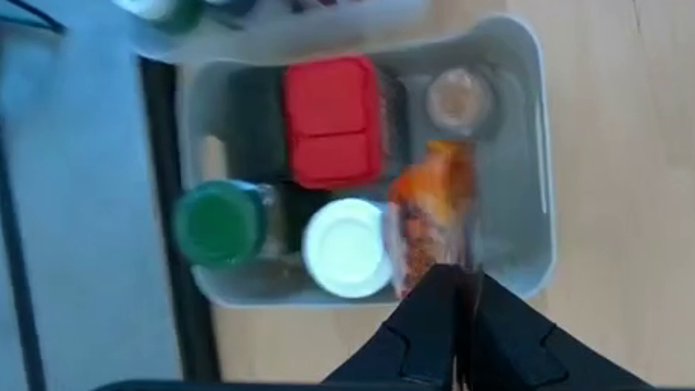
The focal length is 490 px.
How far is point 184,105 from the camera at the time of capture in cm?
29.0

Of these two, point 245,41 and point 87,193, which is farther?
point 87,193

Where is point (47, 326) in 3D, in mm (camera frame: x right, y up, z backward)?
(-885, -391, -1563)

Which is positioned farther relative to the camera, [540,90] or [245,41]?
[245,41]

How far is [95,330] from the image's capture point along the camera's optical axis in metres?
1.506

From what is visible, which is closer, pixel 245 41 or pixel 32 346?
pixel 245 41

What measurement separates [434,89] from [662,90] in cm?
14.0

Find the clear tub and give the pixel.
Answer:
[531, 181]

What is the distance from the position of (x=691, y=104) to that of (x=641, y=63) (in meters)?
0.038

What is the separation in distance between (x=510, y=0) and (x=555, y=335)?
28.0 centimetres

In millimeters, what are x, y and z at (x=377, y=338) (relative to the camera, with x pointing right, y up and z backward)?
(5, -20, -70)

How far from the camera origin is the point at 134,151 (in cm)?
143.6

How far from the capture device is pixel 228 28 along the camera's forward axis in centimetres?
30.1

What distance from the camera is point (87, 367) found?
1521 millimetres

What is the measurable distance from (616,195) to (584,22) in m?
0.107

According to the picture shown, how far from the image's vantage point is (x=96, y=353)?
1507mm

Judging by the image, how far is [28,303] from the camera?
1587mm

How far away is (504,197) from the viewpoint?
0.302 metres
